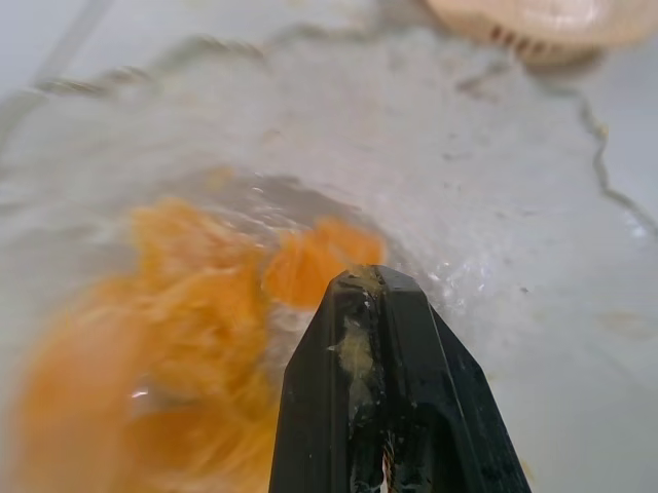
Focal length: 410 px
Give me the difference in range between the spot at pixel x=342, y=45 and the spot at pixel x=194, y=420, the first being farther. Reply in plain English. About 5.5 cm further away.
What distance is the spot at pixel x=488, y=229 from the camera at? Reply in plain English. The depth is 17.4 cm.
How far away does the spot at pixel x=384, y=100 sit from the point where this was shot? Reply in plain English. Around 17.7 cm.
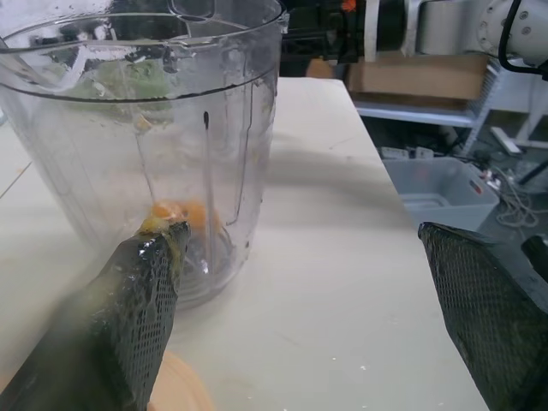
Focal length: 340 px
Give me the difference in range between the spot at pixel x=519, y=70 and the spot at pixel x=452, y=301, the first being farther. Reply in plain English. About 20.3 cm further away.
What distance is the spot at pixel x=191, y=310 from the camera at? Reply in plain English. The depth is 23.5 cm.
How far away does the spot at pixel x=162, y=229 sit from the point where this was shot? Reply in plain English. Around 8.3 cm.
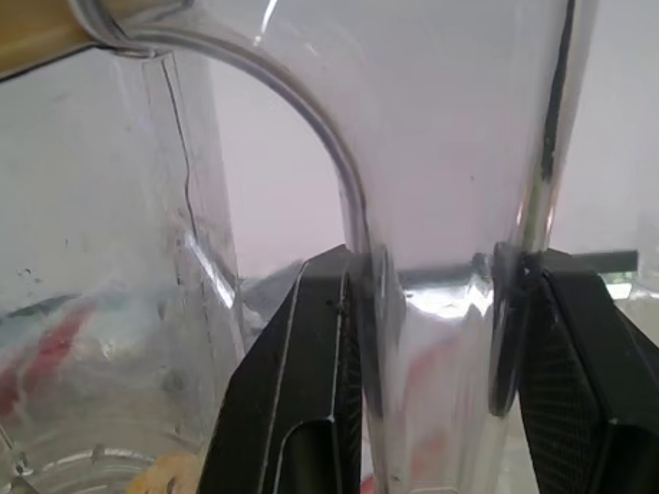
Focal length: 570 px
What distance is the spot at pixel x=553, y=257 from the camera at? Reply in plain English. The depth is 7.5 cm.
How far away does the spot at pixel x=560, y=283 sit from the point where this was shot? Reply in plain English. Around 7.2 cm.
